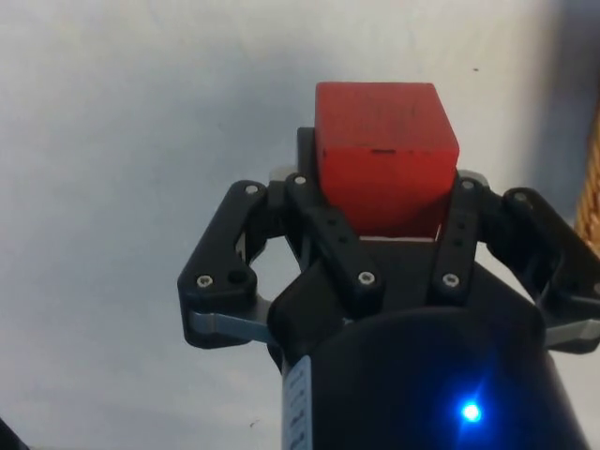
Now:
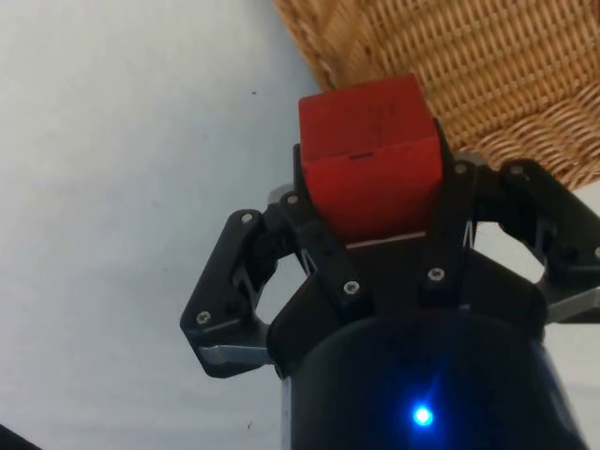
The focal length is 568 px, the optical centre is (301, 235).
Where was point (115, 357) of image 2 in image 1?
[149, 322]
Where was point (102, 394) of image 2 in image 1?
[108, 361]
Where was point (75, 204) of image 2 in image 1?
[210, 137]
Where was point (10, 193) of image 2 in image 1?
[141, 102]
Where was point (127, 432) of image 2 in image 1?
[111, 410]
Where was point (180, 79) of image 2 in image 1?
[412, 30]
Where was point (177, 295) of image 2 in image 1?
[261, 268]
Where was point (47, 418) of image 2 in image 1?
[23, 378]
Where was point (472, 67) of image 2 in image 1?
out of view
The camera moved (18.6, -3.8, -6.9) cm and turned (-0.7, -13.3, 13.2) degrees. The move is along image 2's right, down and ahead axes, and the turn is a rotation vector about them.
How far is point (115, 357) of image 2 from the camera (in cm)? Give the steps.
In image 1: (149, 322)
Lens distortion: small
Without the rotation = (149, 322) rotated by (0.7, 13.3, -13.2) degrees = (305, 329)
Disparity in x = 305 - 115 = 190 px
Pixels from centre = 305 - 301 = 4 px
Depth = (focal length × move right - pixels from centre × move ahead) / disparity = (568 × 18.6 - 4 × (-6.9)) / 190 = (10564.8 - (-27.6)) / 190 = 10592.4 / 190 = 55.7 cm
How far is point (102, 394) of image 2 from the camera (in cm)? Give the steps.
In image 1: (108, 361)
Lens distortion: small
Without the rotation = (108, 361) rotated by (0.7, 13.3, -13.2) degrees = (277, 373)
Disparity in x = 277 - 102 = 175 px
Pixels from centre = 277 - 301 = -24 px
Depth = (focal length × move right - pixels from centre × move ahead) / disparity = (568 × 18.6 - (-24) × (-6.9)) / 175 = (10564.8 - 165.6) / 175 = 10399.2 / 175 = 59.4 cm
